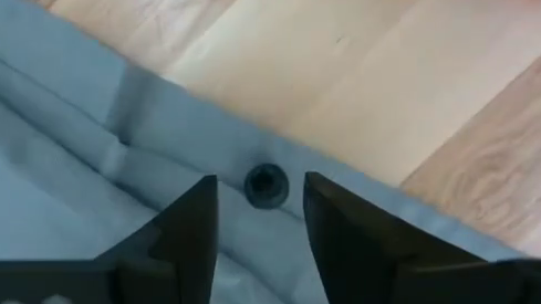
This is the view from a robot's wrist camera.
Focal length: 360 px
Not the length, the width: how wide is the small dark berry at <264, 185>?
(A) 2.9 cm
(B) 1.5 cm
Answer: B
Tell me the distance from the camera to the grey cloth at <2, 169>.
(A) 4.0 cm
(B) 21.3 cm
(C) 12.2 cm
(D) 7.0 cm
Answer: C
